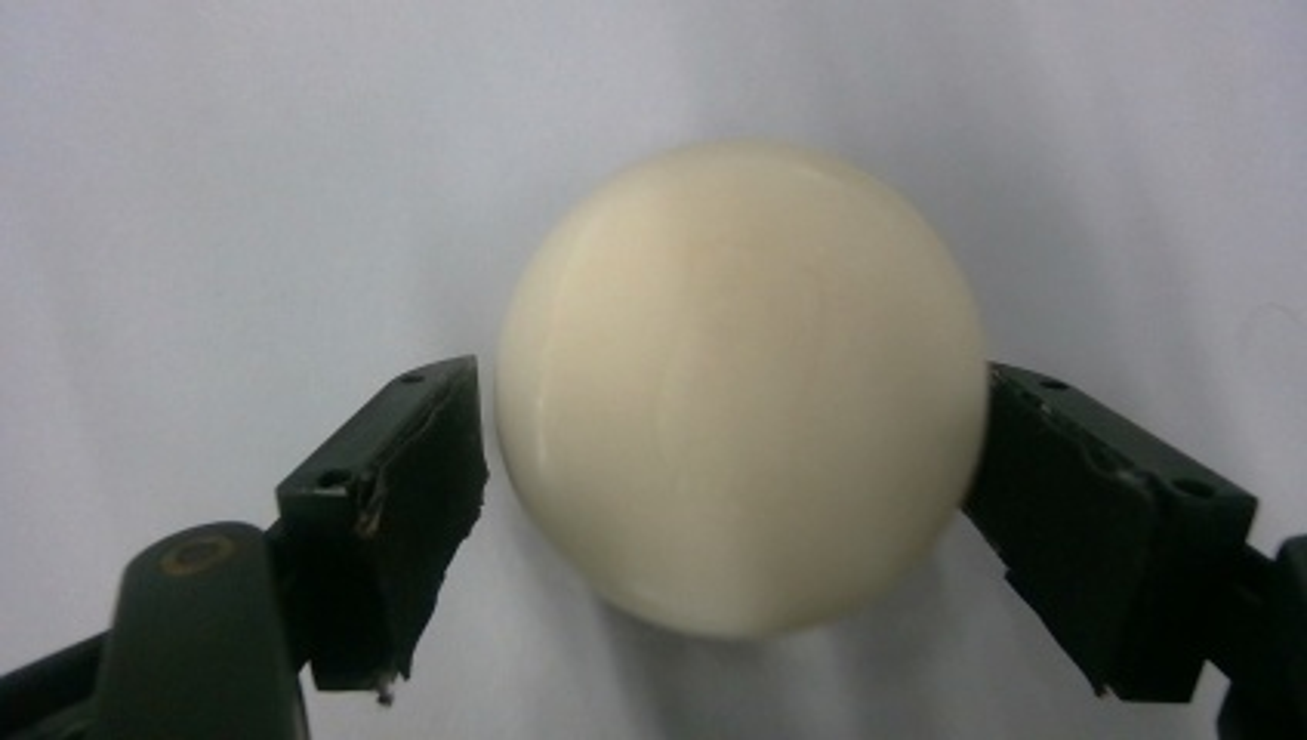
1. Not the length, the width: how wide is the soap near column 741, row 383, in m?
About 0.059 m across.
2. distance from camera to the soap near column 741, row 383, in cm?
Maybe 8.1 cm.
